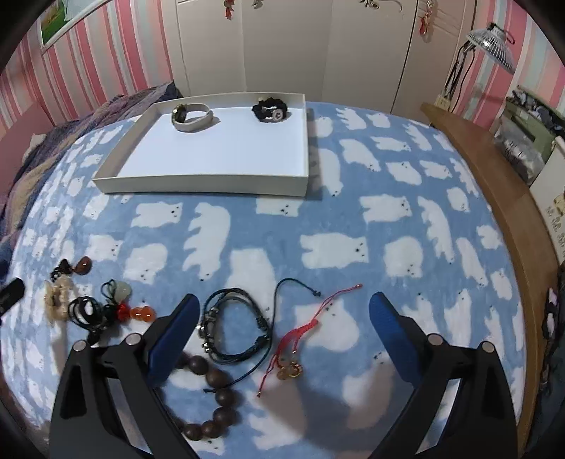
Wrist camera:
Prompt: Looking at this photo, what's the depth of the white tray at pixel (198, 185)? No need to be exact. Reply in plain English.
Response: Approximately 25 cm.

Prompt: What's the z-distance of the bear-print blanket at pixel (353, 219) from the camera? No need to be exact. Reply in plain English.
Response: Estimated at 25 cm.

Prompt: Checking: how far is the bear-print blanket at pixel (353, 219) from pixel (364, 288)? No need to be exact. Reply in plain English.
Response: That's roughly 8 cm.

